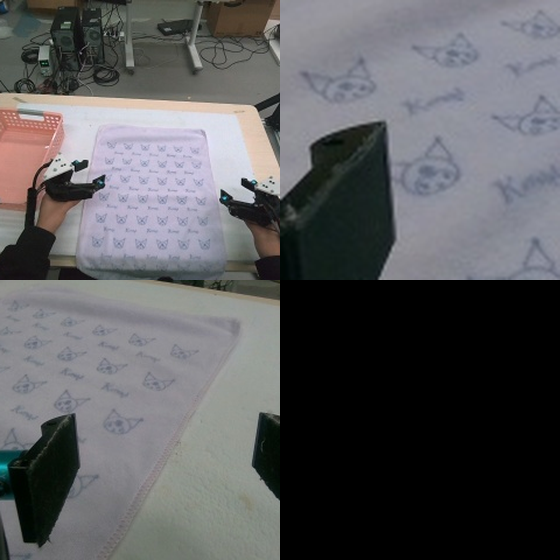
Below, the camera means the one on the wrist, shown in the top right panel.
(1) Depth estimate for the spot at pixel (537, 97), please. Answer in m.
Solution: about 0.243 m
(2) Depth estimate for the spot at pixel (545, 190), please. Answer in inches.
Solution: about 7.9 in
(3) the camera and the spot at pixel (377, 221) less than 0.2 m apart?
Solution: yes
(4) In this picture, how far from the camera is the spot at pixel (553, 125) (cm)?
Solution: about 22.9 cm
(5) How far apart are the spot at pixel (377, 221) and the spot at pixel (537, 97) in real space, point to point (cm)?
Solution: about 16.2 cm
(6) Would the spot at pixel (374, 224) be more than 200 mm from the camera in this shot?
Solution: no
